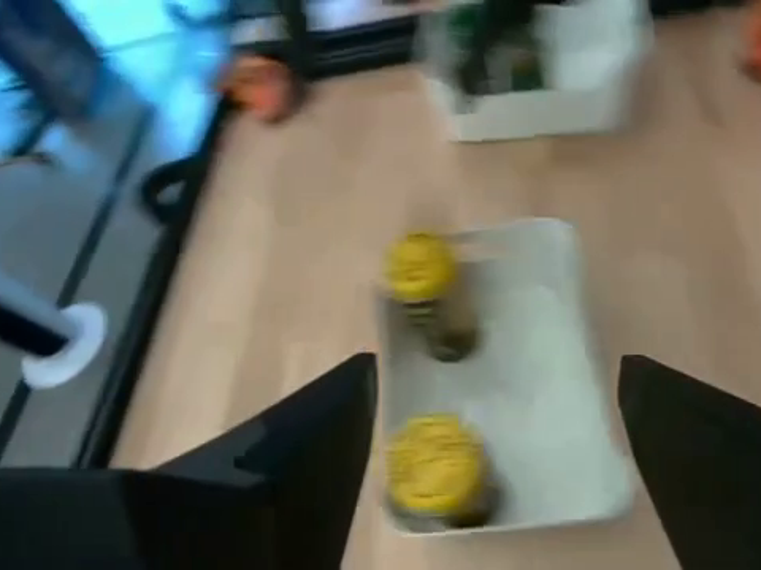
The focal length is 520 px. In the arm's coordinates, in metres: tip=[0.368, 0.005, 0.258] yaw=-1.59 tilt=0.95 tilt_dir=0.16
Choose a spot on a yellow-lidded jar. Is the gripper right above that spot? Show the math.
Yellow-lidded jar: pixel (424, 268)
Going straight down, the gripper lands at: (556, 543)
Gap right in the picture ≈ -0.057 m
Gap up in the picture ≈ 0.141 m
Picture right, in the arm's axes = (cos(yaw), sin(yaw)) = (cos(-1.59), sin(-1.59)) = (-0.019, -1.000)
Picture up, in the arm's axes = (-sin(yaw), cos(yaw)) = (1.000, -0.019)
Move = gap right × picture right + gap up × picture up = -0.057 × (-0.019, -1.000) + 0.141 × (1.000, -0.019) = (0.142, 0.054) m
New position = tip + move = (0.368, 0.005) + (0.142, 0.054) = (0.510, 0.059) m
Length of the move = √(0.142² + 0.054²) = 0.152 m
Lined up (within 0.02 m)? 0.152 ≥ 0.02, so no
